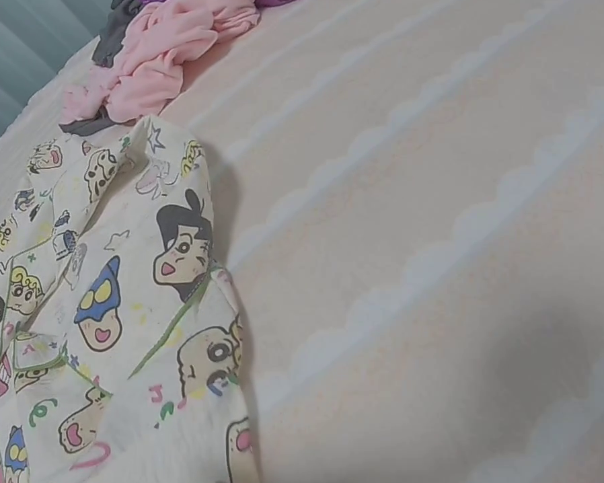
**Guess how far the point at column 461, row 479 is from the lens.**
97mm, roughly.

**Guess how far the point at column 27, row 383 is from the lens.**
160mm, roughly.

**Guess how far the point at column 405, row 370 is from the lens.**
124mm, roughly.

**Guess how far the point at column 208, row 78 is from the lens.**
339mm, roughly.

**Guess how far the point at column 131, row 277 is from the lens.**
167mm, roughly.

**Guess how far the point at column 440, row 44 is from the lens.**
232mm, roughly.

